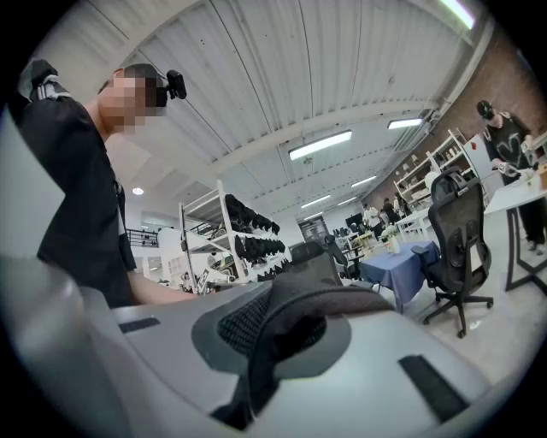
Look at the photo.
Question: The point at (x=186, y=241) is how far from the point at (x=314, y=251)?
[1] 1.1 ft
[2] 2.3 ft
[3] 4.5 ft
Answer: [3] 4.5 ft

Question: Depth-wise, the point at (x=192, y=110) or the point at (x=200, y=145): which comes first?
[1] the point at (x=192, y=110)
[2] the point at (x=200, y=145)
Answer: [1] the point at (x=192, y=110)

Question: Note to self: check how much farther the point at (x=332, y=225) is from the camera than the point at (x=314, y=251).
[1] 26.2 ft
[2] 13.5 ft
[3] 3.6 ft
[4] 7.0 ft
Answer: [2] 13.5 ft

